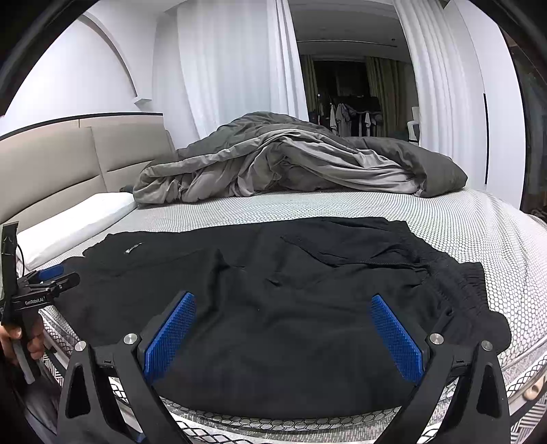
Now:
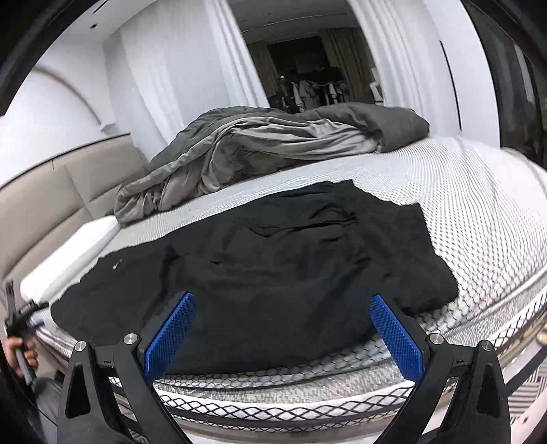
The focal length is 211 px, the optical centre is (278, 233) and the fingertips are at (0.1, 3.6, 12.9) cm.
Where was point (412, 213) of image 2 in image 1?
[474, 272]
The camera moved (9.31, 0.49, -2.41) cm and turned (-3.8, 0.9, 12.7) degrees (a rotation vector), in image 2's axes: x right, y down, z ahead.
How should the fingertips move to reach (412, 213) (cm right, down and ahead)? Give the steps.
Same point in image 1: (474, 272)
Lens distortion: too large to triangulate
Depth by eye: about 19.8 cm
Right of the camera: about 14.7 cm
Down from the camera: about -2.1 cm
Offset = (right, down, depth) - fingertips = (14.7, -2.1, 19.8) - (0.1, 3.6, 12.9) = (14.6, -5.7, 6.9) cm
Is that point where the fingertips would close? no
